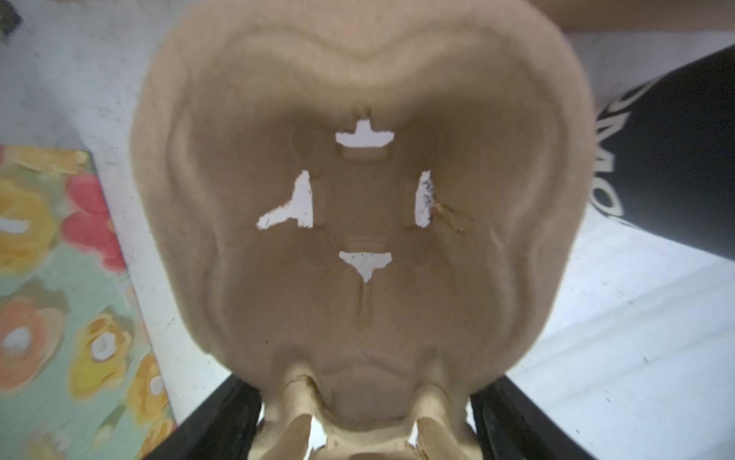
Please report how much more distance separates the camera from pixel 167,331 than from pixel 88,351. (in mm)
34 mm.
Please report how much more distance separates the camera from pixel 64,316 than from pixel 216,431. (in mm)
62 mm.
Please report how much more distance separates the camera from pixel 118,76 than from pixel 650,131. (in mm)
44 mm.
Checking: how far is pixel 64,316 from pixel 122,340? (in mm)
34 mm.
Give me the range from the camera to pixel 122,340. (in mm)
153 mm.
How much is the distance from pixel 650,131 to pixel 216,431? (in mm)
169 mm.
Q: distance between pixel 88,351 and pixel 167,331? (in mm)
38 mm.
